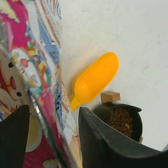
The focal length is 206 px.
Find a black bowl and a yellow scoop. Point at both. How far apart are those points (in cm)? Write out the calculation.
Black bowl: pixel (138, 125), depth ≈ 47.1 cm
Yellow scoop: pixel (96, 79), depth ≈ 41.9 cm
Difference in the image plane ≈ 15.0 cm
Depth difference = 47.1 - 41.9 = 5.2 cm
Total distance = √(difference in the image plane² + depth difference²) = √(15.0² + 5.2²) = 15.9 cm
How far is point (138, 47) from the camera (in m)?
0.512
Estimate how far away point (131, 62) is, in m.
0.507
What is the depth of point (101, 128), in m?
0.098
